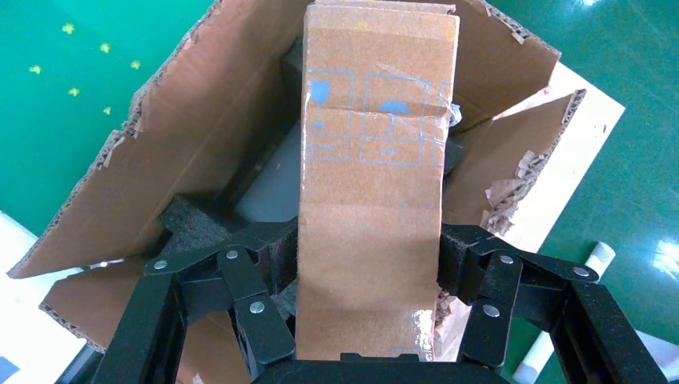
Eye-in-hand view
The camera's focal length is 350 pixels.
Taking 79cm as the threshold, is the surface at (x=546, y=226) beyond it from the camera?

Yes

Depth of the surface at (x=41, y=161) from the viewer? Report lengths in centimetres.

Around 52.4cm.

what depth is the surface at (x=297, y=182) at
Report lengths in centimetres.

That's 53.6cm.

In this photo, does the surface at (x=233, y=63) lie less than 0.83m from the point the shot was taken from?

Yes

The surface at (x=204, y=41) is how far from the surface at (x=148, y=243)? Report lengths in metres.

roughly 0.268m

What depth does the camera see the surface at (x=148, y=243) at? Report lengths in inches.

Looks like 17.2in.

